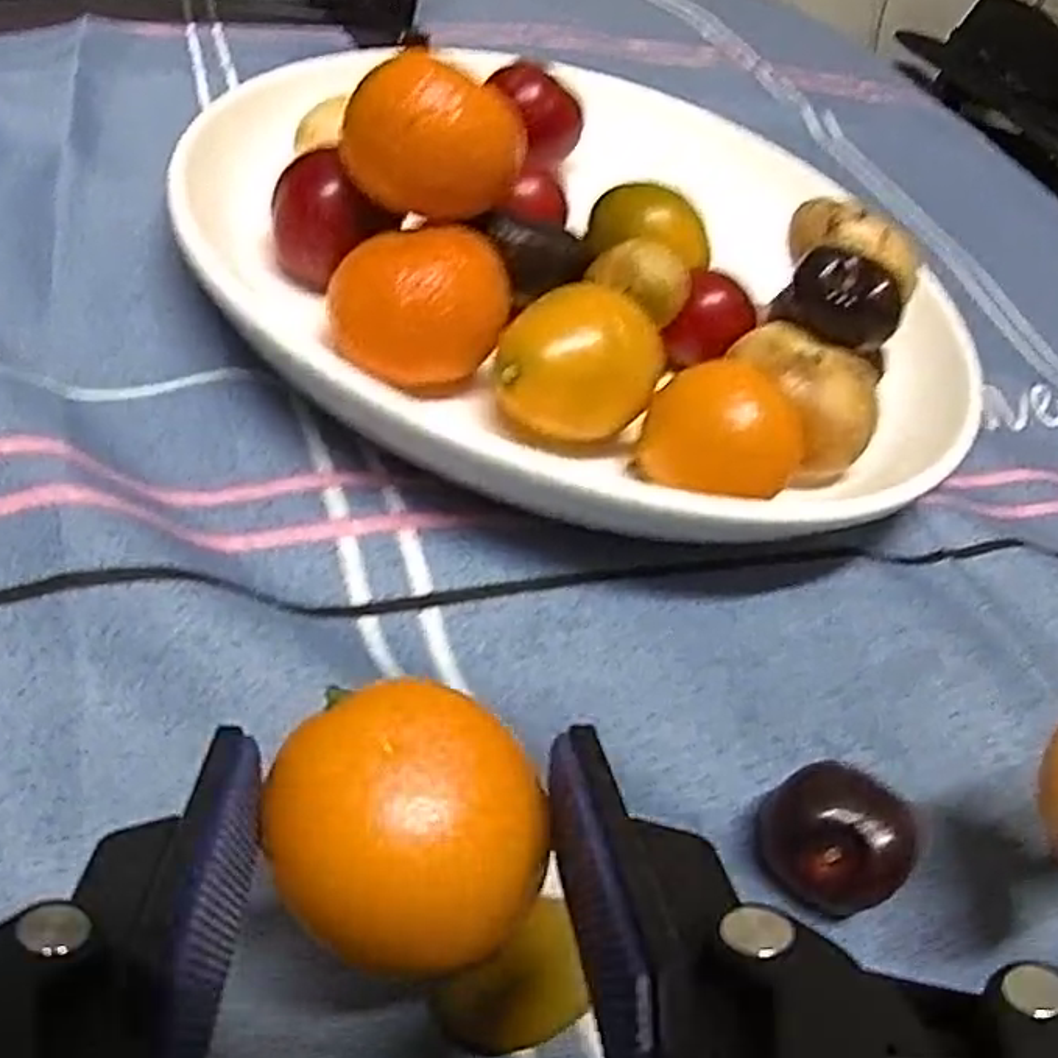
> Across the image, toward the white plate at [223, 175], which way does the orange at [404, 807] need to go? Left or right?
left
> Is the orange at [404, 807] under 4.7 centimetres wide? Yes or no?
yes
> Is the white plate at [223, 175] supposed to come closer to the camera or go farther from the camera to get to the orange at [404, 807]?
closer
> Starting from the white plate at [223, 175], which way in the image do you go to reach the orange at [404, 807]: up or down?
down
